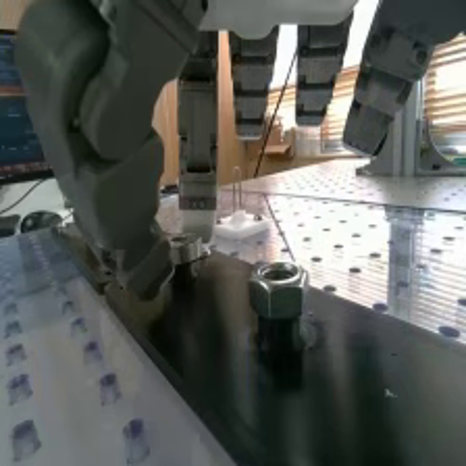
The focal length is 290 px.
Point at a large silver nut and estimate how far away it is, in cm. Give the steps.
Location: (277, 290)
Endpoints: (250, 291), (306, 291)
Span in pixels = 306 - 250 = 56 px
Actual span ≈ 1.8 cm
Distance = focal length * actual span / span in pixels = 290 * 1.8 / 56 = 9.3 cm
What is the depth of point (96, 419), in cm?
8.6
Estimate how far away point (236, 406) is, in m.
0.076
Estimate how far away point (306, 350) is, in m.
0.093
